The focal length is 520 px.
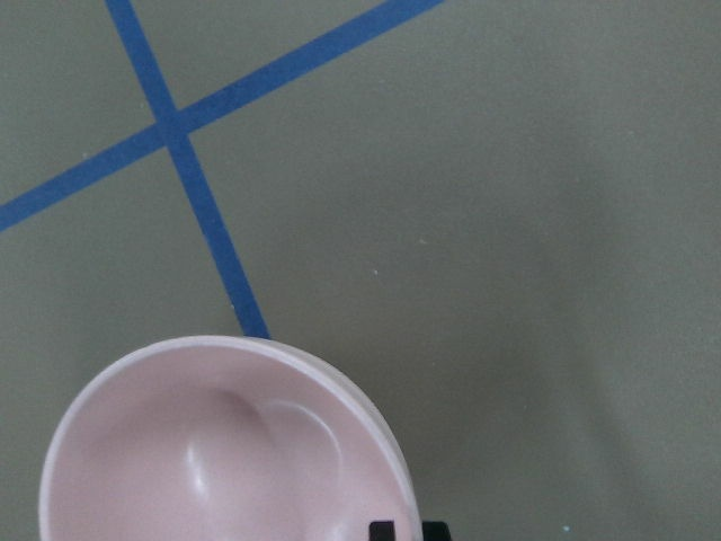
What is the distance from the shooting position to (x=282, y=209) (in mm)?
201

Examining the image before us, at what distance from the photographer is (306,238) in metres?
0.20

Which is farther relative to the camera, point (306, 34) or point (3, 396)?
point (3, 396)

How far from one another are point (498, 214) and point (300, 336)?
8.8 centimetres

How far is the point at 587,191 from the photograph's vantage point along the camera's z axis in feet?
0.60

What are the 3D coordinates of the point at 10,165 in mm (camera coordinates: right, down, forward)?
(-149, -44, 220)

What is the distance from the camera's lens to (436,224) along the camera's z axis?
0.19 metres

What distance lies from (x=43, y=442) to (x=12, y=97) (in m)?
0.15

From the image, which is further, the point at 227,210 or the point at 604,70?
the point at 227,210

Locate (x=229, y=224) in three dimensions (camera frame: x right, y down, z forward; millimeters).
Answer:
(-52, -17, 205)

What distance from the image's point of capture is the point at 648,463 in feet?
0.61

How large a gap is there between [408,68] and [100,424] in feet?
0.53

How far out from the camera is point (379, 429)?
0.17 m

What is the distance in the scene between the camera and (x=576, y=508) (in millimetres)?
190

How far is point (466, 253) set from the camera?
191mm

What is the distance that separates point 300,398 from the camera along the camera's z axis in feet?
0.62

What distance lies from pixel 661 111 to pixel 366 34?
10.7 cm

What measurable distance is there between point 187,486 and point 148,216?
106 mm

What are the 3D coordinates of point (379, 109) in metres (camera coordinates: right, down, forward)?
(0.007, -0.059, 0.192)

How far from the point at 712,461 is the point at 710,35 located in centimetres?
14.6
